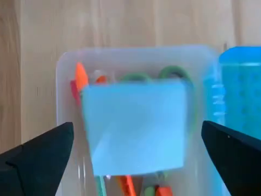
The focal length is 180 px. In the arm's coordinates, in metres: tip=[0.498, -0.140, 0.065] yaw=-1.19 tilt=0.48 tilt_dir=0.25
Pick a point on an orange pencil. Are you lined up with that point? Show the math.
Orange pencil: pixel (80, 73)
Spot straight below the gripper: (129, 125)
Gap right in the image ~ -0.046 m
Gap up in the image ~ 0.046 m
Image right, in the arm's axes = (cos(yaw), sin(yaw)) = (cos(-1.19), sin(-1.19)) = (0.372, -0.928)
Image up, in the arm's axes = (-sin(yaw), cos(yaw)) = (0.928, 0.372)
Move = gap right * image right + gap up * image up = -0.046 * (0.372, -0.928) + 0.046 * (0.928, 0.372) = (0.026, 0.060) m
Goal = tip + move = (0.498, -0.140) + (0.026, 0.060) = (0.524, -0.080) m
Distance to move = sqrt(0.026**2 + 0.060**2) = 0.065 m
Lined up (within 0.02 m)? 0.065 >= 0.02, so no
